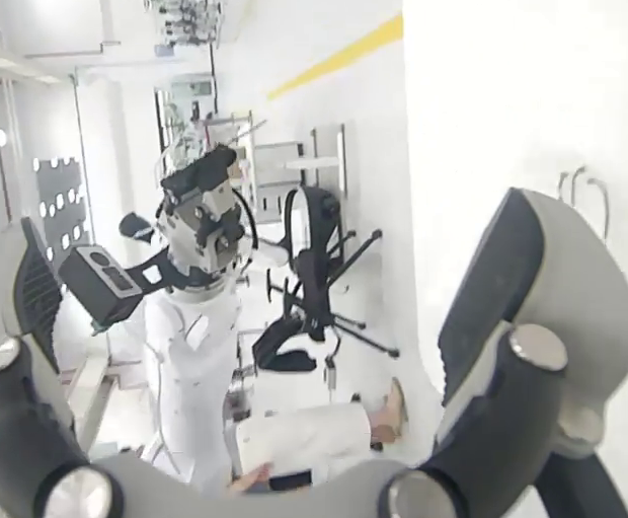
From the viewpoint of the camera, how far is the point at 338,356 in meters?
3.526

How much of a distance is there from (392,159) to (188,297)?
1.939 meters

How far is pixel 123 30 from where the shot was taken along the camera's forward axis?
6348 mm

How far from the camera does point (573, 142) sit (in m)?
0.387

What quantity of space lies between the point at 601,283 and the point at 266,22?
5.274 metres

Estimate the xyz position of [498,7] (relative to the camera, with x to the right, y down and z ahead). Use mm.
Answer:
(181, -251, 439)

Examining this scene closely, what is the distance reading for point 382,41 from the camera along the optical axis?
216.3 cm

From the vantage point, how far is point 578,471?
0.087 m

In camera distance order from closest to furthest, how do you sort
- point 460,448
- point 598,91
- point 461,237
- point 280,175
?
point 460,448, point 598,91, point 461,237, point 280,175

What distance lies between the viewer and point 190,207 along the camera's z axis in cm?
35.4

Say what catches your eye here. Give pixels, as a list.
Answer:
- ties (607, 211)

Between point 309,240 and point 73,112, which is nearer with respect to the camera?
point 309,240

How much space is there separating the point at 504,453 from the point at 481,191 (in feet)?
1.580

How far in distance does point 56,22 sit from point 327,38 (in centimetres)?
561.3

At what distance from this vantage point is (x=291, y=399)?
434.2 centimetres

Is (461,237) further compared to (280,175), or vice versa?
(280,175)

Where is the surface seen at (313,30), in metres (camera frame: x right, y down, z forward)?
(-0.010, -1.731, 3.206)

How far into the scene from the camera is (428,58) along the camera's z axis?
576mm
